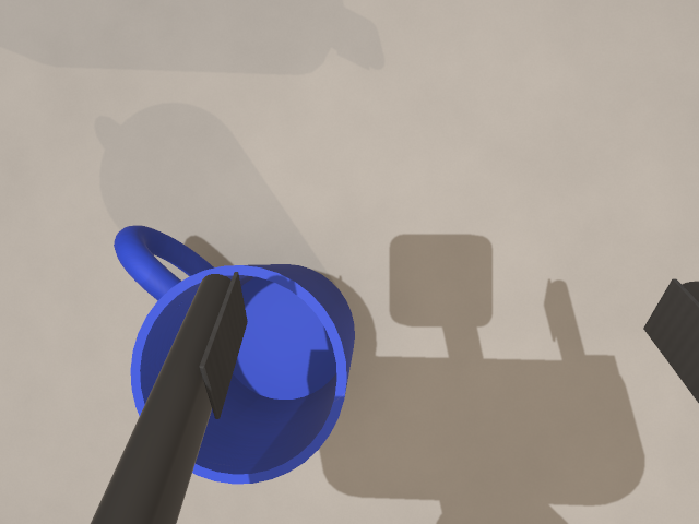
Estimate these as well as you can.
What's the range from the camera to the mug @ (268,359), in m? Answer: approximately 0.203 m
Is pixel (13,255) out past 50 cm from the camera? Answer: no
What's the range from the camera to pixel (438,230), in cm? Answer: approximately 20.3 cm
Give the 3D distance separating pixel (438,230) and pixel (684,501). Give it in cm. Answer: approximately 16.8 cm
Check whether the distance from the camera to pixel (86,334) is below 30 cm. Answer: yes
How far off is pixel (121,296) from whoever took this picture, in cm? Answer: approximately 21.0 cm
